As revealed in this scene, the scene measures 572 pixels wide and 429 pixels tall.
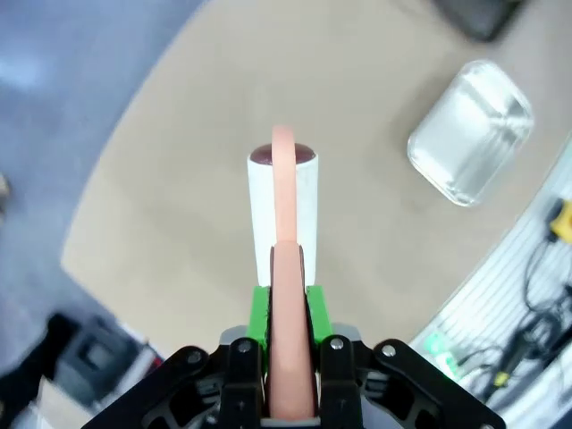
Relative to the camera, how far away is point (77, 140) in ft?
4.419

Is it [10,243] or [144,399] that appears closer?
[144,399]

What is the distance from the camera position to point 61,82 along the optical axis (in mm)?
1282

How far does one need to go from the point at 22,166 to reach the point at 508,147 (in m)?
2.103

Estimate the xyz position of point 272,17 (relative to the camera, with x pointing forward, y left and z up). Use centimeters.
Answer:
(39.6, 1.8, 28.5)

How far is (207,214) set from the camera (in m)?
0.474

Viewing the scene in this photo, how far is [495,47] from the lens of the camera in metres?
0.375

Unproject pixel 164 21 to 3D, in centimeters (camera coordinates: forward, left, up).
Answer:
(118.3, 53.7, 88.3)

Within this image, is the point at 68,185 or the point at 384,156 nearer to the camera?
the point at 384,156

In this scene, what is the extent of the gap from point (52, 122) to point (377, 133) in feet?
5.478

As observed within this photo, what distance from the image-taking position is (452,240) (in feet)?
1.495

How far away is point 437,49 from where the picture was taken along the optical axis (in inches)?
15.31

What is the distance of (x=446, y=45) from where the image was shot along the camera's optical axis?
1.264ft

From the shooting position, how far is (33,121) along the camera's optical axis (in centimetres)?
134.2

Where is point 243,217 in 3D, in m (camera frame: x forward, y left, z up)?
(0.472, 0.061, 0.003)

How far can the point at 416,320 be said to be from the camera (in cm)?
49.4

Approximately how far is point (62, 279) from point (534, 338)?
2164 mm

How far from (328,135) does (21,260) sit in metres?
2.104

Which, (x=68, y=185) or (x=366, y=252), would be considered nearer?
(x=366, y=252)

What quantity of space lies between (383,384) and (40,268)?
2.125 m

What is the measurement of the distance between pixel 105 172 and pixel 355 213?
1.311ft

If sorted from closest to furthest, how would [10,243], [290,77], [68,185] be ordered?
1. [290,77]
2. [68,185]
3. [10,243]

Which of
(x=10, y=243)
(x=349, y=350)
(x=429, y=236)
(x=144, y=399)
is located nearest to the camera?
(x=144, y=399)
